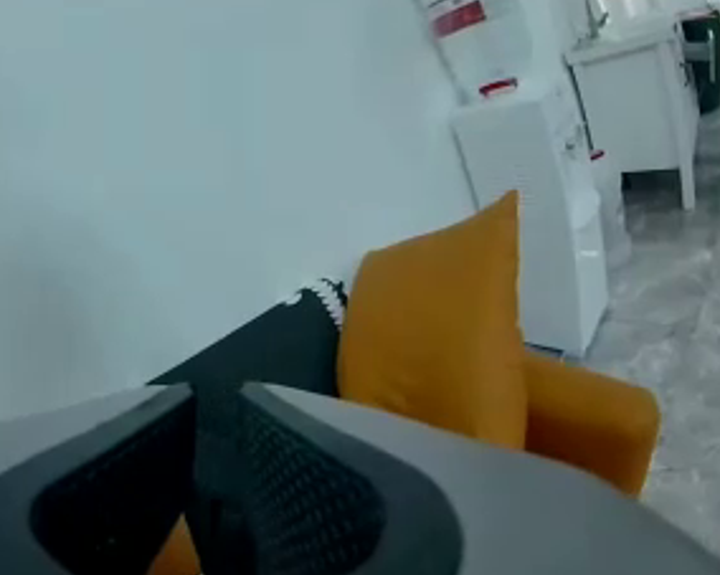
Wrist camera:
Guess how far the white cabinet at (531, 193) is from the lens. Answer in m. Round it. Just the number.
1.17
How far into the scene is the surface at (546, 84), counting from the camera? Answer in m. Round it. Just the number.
1.04
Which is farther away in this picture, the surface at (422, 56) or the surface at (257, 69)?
surface at (422, 56)
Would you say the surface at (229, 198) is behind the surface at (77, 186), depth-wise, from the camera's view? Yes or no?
Yes
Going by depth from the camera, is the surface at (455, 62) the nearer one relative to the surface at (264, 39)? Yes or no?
No
